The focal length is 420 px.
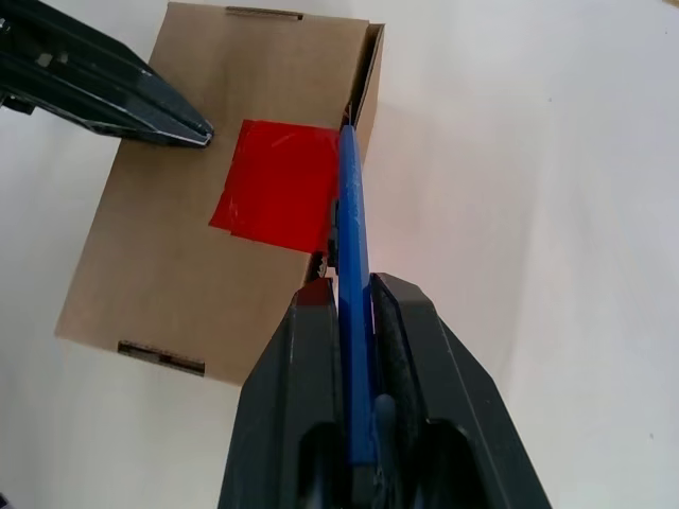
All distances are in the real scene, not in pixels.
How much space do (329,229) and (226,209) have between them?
1.35 inches

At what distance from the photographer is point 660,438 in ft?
0.573

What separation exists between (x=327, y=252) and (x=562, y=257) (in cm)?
12.8

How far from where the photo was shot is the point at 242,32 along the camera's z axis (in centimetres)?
14.9

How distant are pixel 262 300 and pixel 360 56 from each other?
87 millimetres

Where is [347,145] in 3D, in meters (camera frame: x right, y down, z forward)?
(0.004, -0.032, 0.125)

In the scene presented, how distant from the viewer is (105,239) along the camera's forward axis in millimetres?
137

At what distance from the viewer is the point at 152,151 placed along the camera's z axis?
0.143m

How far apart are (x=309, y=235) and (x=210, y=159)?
4.4 centimetres

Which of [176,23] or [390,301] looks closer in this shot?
[390,301]

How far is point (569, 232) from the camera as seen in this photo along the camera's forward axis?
0.640 ft

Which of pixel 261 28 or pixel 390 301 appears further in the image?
pixel 261 28

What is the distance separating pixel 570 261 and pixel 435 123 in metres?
0.093

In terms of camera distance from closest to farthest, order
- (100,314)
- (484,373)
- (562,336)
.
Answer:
1. (484,373)
2. (100,314)
3. (562,336)

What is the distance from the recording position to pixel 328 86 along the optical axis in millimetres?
139

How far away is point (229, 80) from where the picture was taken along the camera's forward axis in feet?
0.477

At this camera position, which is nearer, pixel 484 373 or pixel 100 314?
pixel 484 373

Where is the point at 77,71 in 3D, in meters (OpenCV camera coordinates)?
(-0.078, -0.056, 0.127)

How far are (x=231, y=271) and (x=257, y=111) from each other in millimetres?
55

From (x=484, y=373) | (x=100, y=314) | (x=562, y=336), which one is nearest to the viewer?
(x=484, y=373)

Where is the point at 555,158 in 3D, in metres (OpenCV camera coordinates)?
(0.108, -0.046, 0.202)

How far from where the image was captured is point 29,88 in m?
0.124

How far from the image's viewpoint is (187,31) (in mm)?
153
